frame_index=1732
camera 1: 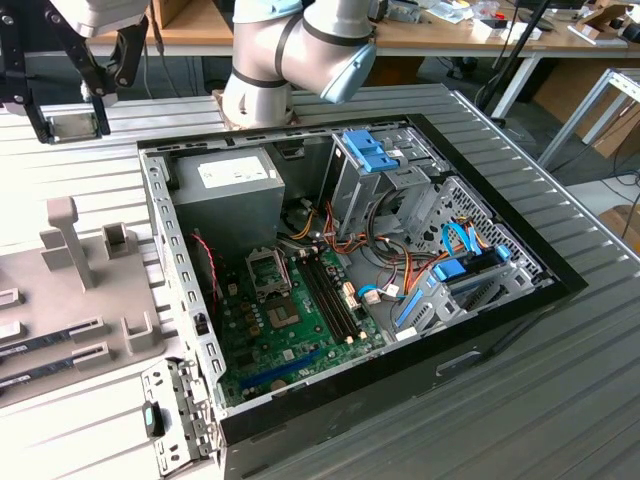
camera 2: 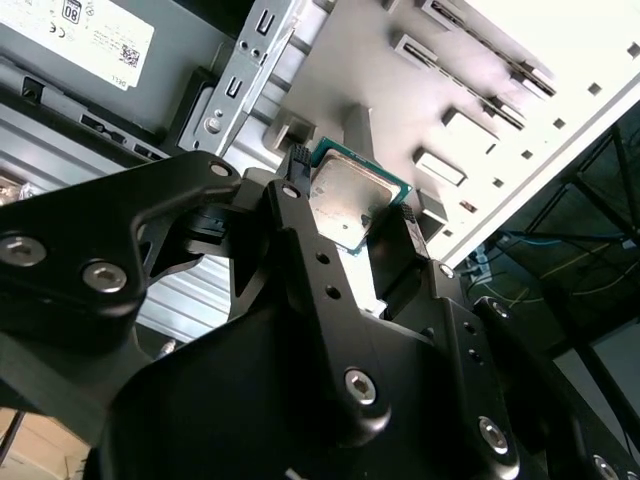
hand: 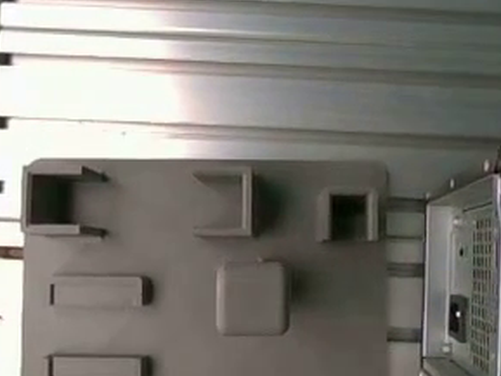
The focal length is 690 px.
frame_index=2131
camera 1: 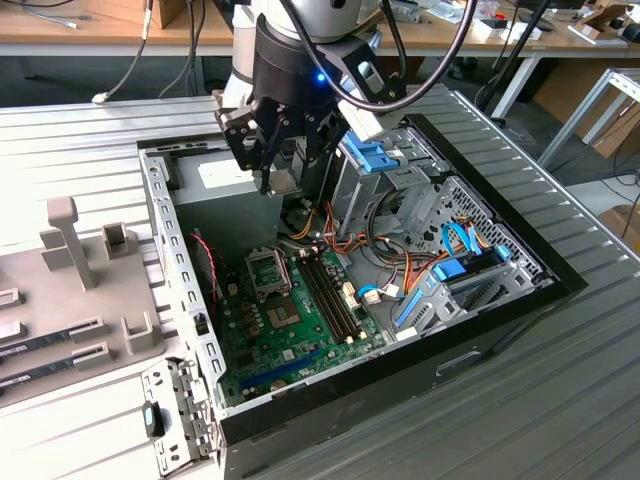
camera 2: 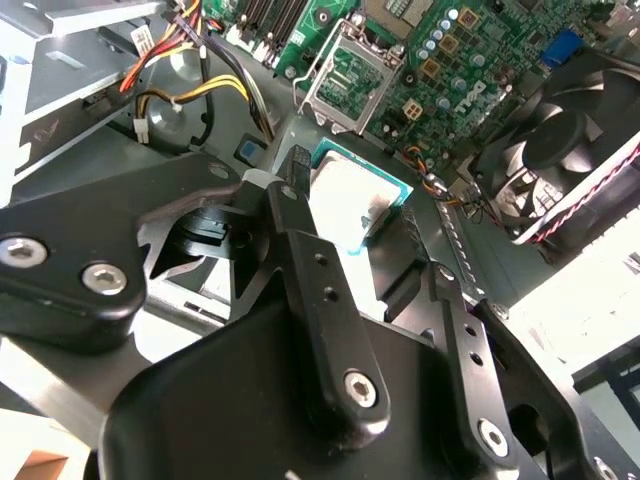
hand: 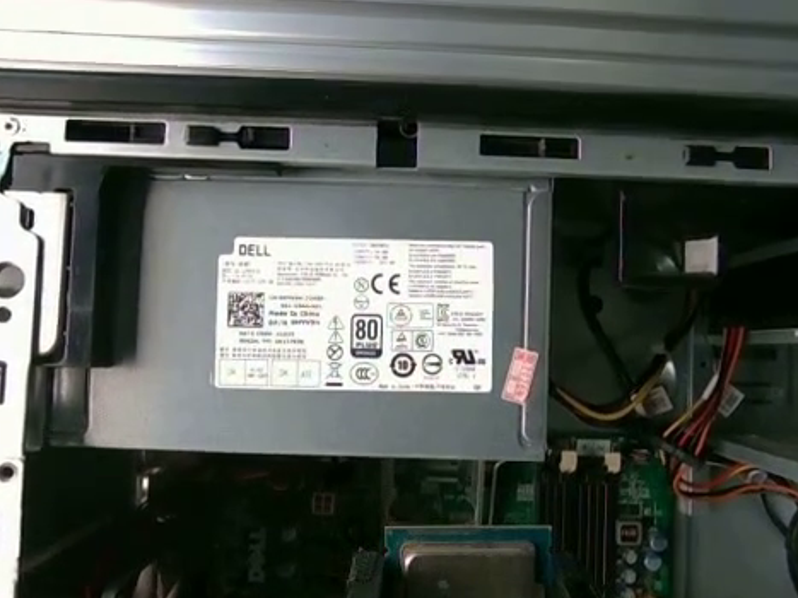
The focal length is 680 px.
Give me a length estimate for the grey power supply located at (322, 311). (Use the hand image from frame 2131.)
0.114 metres
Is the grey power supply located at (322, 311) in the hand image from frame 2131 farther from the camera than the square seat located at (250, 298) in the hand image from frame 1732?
no
